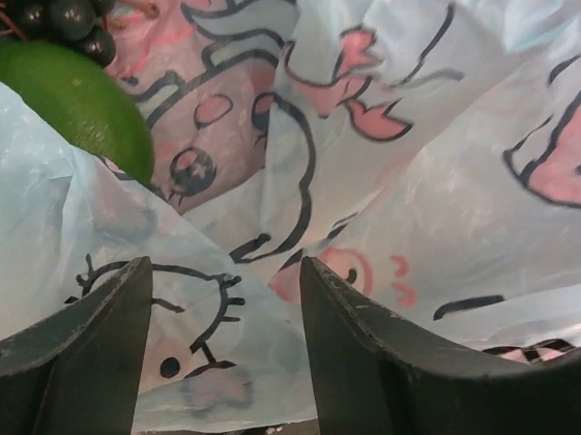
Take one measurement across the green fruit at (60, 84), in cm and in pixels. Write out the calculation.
Actual size ≈ 6.9 cm
Edges: (10, 43), (153, 161)
Size in the image = √((153 - 10)² + (161 - 43)²) = 185 px
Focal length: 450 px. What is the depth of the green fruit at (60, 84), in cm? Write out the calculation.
Distance from the camera = focal length × actual size / size in the image = 450 × 6.9 / 185 = 16.8 cm
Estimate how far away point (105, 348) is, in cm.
9.3
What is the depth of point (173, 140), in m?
0.212
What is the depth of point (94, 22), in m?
0.182
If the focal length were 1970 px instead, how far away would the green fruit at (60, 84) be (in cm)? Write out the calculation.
Distance from the camera = focal length × actual size / size in the image = 1970 × 6.9 / 185 = 73.5 cm
